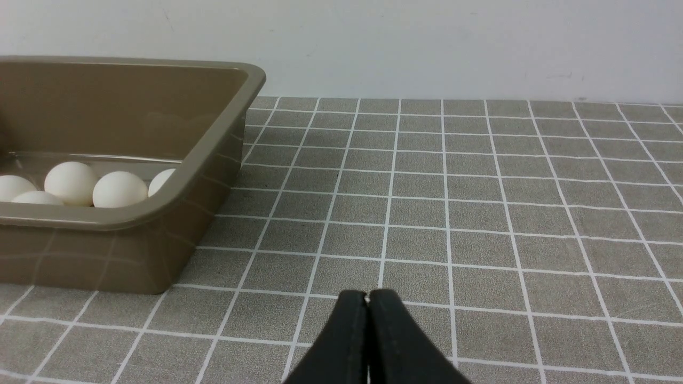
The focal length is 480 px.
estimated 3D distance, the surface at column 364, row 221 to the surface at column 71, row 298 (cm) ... 21
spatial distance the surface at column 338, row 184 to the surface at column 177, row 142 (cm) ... 16
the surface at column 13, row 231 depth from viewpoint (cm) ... 29
